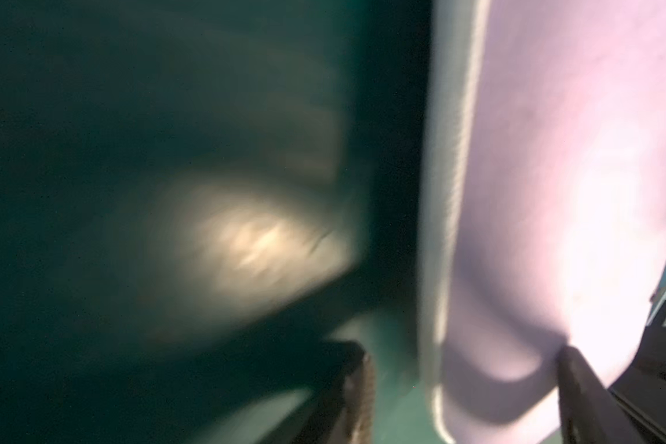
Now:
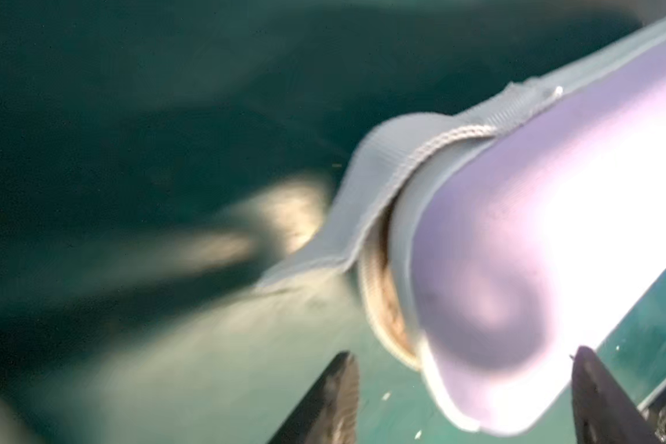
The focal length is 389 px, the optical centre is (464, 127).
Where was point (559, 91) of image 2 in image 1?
moved
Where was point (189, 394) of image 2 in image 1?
out of view
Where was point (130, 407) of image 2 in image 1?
out of view
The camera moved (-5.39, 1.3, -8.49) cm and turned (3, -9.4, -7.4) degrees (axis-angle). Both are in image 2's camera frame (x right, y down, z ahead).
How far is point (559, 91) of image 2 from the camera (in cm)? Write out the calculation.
Same point in image 1: it moved, so can't triangulate
Estimated depth ≈ 11.1 cm
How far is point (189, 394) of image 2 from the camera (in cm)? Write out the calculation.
Same point in image 1: out of view, so can't triangulate
Estimated depth ≈ 10.2 cm
